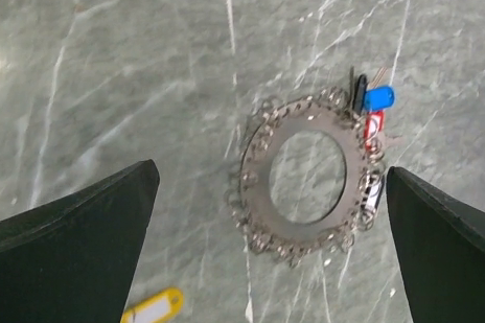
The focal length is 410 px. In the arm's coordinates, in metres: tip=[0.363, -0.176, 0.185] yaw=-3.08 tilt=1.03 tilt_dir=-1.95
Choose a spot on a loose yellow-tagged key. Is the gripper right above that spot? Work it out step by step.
Loose yellow-tagged key: at (149, 314)
Spot straight below the gripper: (141, 147)
Error right in the picture ≈ 0.008 m
Error up in the picture ≈ -0.121 m
Picture right, in the arm's axes = (cos(yaw), sin(yaw)) = (cos(-3.08), sin(-3.08)) = (-0.998, -0.062)
Picture up, in the arm's axes = (-sin(yaw), cos(yaw)) = (0.062, -0.998)
Move = error right × picture right + error up × picture up = 0.008 × (-0.998, -0.062) + (-0.121) × (0.062, -0.998) = (-0.015, 0.120) m
New position = tip + move = (0.363, -0.176) + (-0.015, 0.120) = (0.348, -0.056) m
Distance to move = √((-0.015)² + 0.120²) = 0.121 m
Lined up (within 0.02 m)? 0.121 ≥ 0.02, so no
